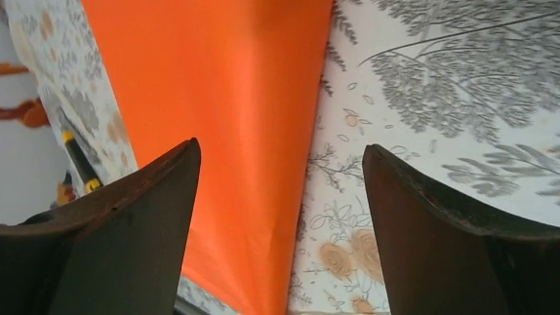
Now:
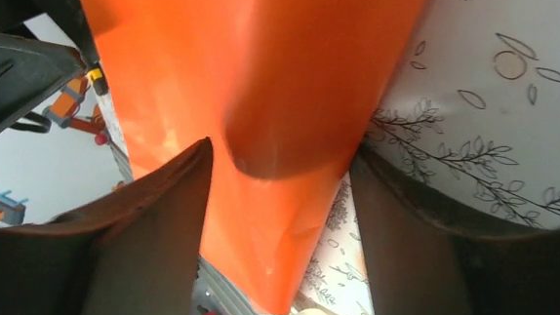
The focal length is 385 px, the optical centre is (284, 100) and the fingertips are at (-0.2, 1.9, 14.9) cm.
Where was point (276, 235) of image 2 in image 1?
[267, 239]
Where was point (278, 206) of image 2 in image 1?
[267, 210]
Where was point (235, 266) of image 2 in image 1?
[231, 287]
